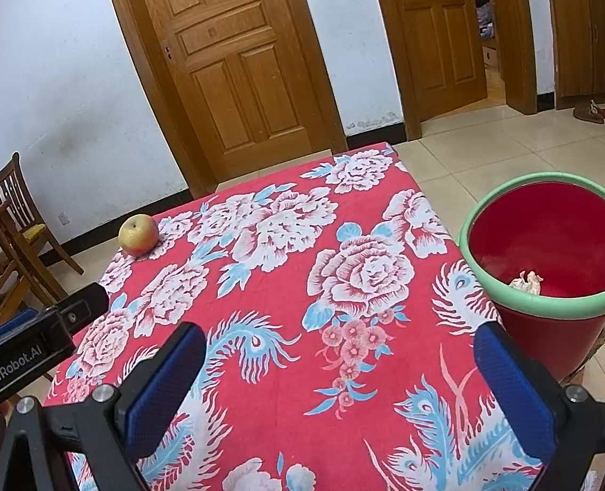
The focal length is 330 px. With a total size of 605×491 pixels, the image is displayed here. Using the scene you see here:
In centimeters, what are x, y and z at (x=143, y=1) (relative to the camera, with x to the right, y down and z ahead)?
(-97.6, -137.8, 133.9)

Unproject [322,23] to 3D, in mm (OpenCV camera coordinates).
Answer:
(71, -1108, 1371)

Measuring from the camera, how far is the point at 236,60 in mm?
1656

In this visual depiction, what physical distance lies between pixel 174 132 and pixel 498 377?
1919 millimetres

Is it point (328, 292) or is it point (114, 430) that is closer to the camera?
point (114, 430)

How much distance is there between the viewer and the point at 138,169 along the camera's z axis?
1.816 m

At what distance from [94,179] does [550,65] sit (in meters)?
3.092

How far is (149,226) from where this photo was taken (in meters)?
0.504

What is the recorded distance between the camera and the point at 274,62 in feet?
5.473

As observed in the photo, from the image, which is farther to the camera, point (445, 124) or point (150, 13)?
point (445, 124)

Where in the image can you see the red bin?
(551, 295)

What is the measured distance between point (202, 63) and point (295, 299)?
1.823 metres

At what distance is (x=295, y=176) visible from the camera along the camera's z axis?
1.853ft

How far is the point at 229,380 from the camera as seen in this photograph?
281mm

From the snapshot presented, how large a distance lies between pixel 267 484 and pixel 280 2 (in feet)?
6.423

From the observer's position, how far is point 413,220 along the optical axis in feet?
1.220

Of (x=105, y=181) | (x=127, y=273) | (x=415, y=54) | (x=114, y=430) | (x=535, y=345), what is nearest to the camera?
(x=114, y=430)

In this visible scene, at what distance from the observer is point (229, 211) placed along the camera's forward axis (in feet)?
1.765
